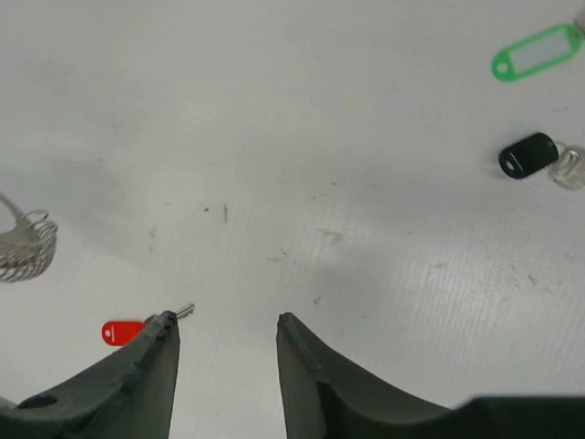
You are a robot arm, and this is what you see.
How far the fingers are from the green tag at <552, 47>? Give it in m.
0.28 m.
